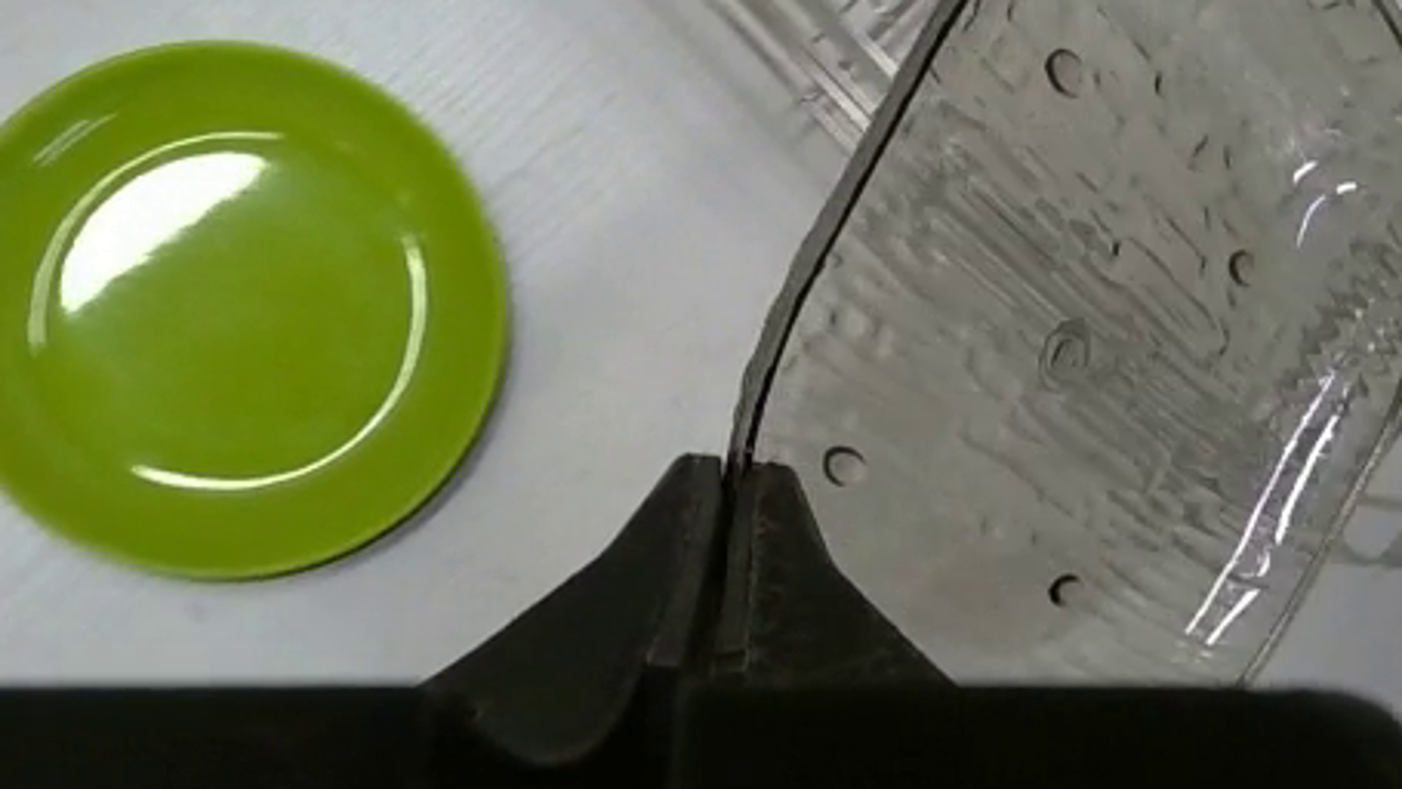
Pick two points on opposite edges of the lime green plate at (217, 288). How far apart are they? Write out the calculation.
True size: about 15.1 cm
Edges: (215, 44), (215, 577)
Size in the image = 577 - 44 = 533 px
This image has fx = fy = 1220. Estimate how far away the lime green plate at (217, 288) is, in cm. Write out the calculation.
Distance from the camera = focal length * true size / size in the image = 1220 * 15.1 / 533 = 34.6 cm
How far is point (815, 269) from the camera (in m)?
0.15
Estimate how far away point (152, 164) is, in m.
0.35
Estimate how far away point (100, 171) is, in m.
0.34
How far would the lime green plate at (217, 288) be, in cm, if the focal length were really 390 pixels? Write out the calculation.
Distance from the camera = focal length * true size / size in the image = 390 * 15.1 / 533 = 11.0 cm
